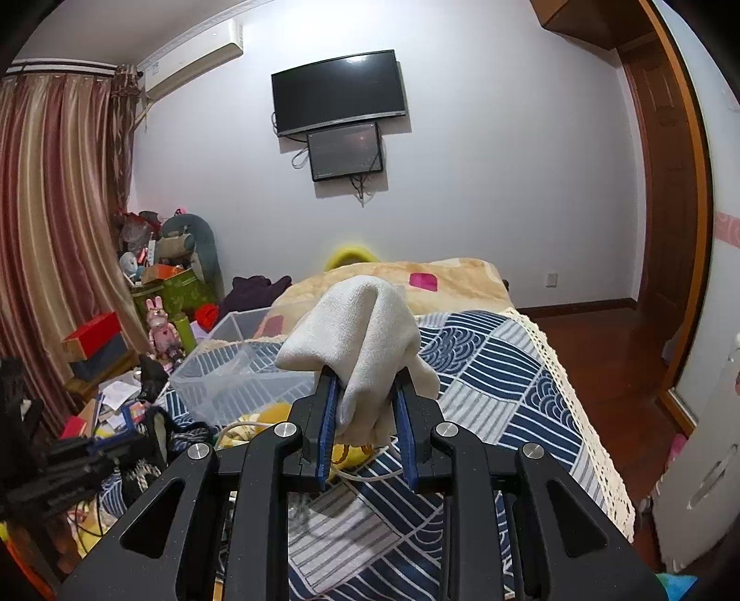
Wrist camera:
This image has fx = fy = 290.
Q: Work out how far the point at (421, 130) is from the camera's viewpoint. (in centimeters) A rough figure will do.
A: 134 centimeters.
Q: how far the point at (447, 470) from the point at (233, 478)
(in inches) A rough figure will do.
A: 2 inches.
